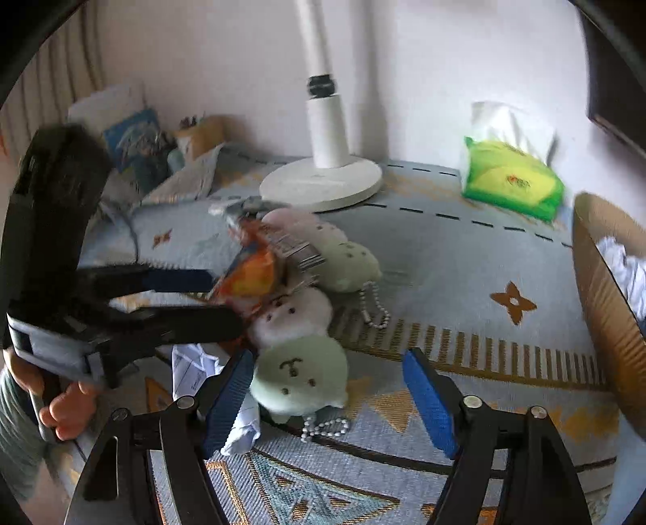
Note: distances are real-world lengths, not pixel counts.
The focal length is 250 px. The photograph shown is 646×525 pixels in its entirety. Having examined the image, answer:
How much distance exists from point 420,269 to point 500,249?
0.297 ft

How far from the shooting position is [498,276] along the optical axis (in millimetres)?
170

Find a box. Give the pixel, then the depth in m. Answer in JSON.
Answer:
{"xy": [137, 149], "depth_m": 0.383}

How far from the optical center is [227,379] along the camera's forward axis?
0.085 meters

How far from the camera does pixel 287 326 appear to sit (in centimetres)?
13.0

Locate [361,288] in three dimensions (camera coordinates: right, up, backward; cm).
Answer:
(2.4, -0.1, -16.1)

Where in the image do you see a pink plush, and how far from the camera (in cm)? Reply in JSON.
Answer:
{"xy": [291, 315], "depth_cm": 13.4}

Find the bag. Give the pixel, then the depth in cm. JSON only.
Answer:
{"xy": [250, 275], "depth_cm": 11.8}

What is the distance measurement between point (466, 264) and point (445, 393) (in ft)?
0.467

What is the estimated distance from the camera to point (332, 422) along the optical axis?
0.119 meters

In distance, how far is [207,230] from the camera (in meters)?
0.271

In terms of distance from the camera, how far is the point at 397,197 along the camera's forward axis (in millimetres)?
265

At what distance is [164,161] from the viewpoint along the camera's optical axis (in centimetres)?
40.9

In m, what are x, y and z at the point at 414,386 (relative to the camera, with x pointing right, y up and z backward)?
(0.039, -0.044, -0.098)

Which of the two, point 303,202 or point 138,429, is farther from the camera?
point 303,202

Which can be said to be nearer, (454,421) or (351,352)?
(454,421)

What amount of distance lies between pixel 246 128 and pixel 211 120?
0.229 feet

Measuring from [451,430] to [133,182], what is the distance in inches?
25.98

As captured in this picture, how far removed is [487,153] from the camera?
0.685 ft

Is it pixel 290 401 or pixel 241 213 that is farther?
pixel 241 213

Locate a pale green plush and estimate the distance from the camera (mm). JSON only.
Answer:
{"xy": [303, 375], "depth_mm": 113}
